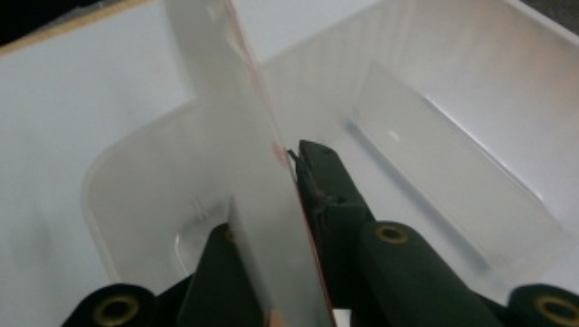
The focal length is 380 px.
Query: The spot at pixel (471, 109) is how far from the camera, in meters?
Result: Roughly 0.255m from the viewpoint.
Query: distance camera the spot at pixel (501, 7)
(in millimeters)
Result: Its depth is about 206mm.
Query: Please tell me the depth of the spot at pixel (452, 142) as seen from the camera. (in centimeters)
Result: 21.1cm from the camera.
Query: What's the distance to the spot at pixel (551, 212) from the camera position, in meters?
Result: That's 0.241m.
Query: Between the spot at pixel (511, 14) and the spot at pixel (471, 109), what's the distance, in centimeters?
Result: approx 6.6cm
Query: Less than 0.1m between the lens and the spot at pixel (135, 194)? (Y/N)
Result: N
